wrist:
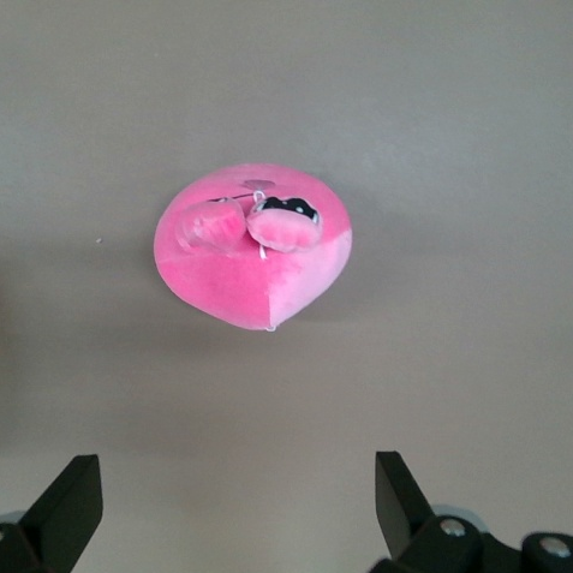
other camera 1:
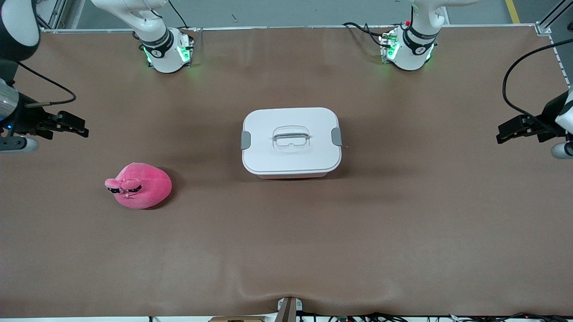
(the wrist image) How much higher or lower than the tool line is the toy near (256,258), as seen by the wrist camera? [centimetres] The toy near (256,258) is 6.0 cm up.
